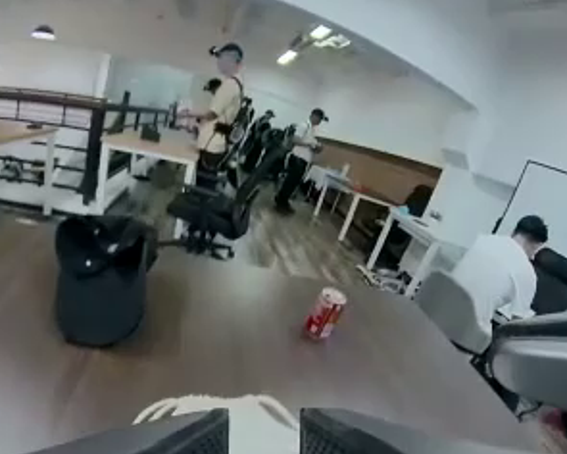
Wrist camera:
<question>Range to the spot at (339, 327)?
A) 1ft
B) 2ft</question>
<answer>B</answer>
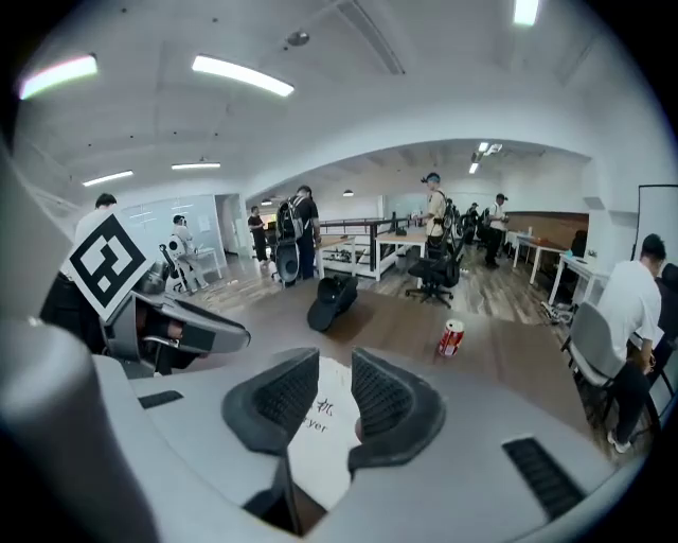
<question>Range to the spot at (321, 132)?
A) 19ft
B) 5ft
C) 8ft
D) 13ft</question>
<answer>C</answer>
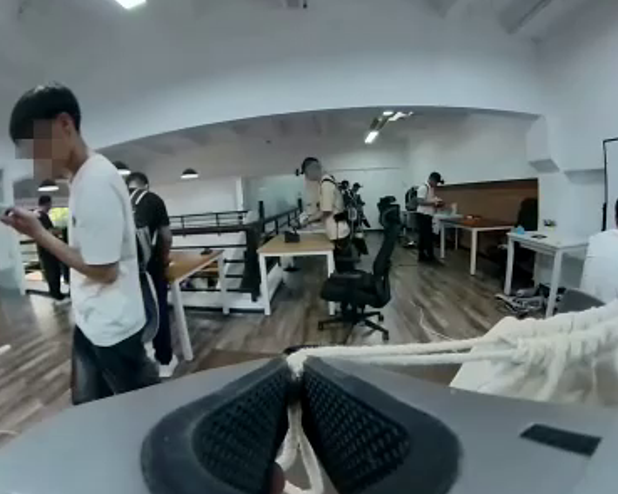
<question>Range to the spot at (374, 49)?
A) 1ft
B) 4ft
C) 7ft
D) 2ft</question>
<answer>C</answer>
